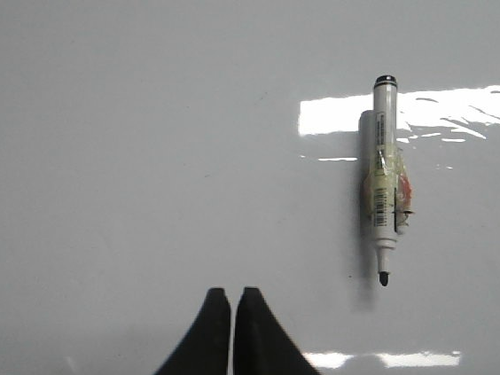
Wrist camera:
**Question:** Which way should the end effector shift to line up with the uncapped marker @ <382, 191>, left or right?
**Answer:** Right.

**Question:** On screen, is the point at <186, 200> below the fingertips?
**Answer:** No.

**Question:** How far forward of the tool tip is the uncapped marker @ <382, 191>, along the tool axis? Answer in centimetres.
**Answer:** 14.2 cm forward.

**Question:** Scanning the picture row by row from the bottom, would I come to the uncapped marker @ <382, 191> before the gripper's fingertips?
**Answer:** No.

